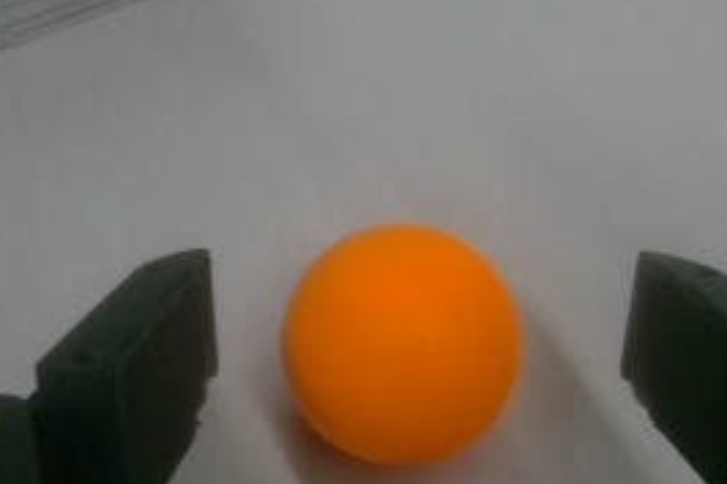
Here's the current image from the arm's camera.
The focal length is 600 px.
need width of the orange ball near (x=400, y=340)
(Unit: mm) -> 39 mm or so.
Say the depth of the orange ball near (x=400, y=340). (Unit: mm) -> Around 87 mm.
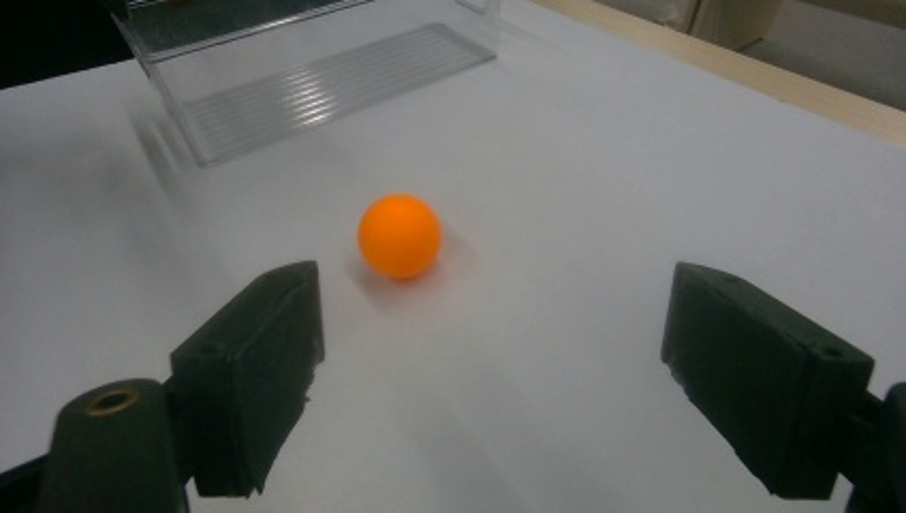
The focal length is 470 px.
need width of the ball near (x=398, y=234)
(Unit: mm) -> 39 mm or so.
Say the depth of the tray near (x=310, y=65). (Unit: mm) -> Around 313 mm.
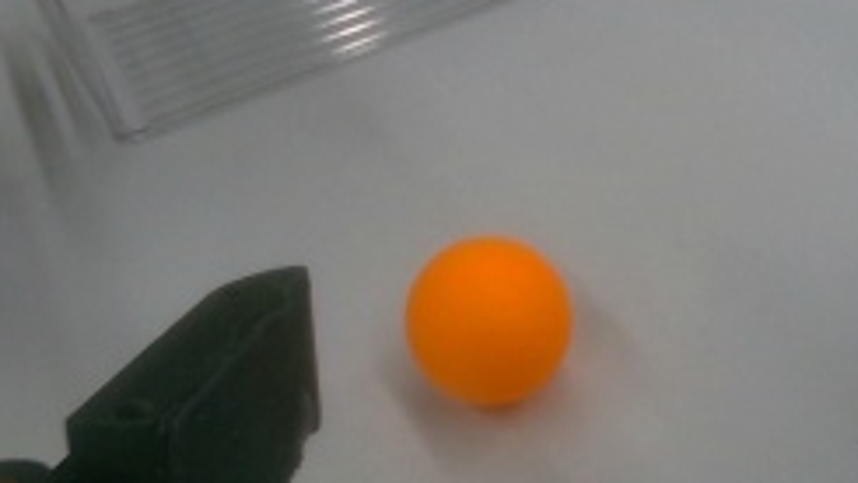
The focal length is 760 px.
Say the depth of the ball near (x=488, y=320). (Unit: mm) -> Around 170 mm.
